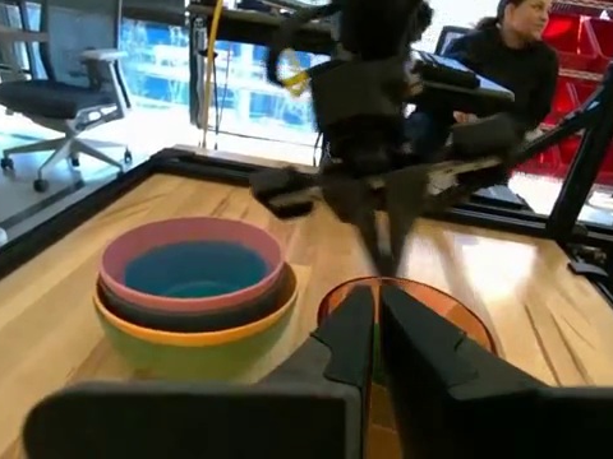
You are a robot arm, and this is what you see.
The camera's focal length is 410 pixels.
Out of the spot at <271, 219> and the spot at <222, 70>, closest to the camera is the spot at <271, 219>.
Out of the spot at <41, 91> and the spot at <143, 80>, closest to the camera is the spot at <41, 91>.
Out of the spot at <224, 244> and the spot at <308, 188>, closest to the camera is the spot at <308, 188>.
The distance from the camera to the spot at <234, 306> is 294 millimetres.
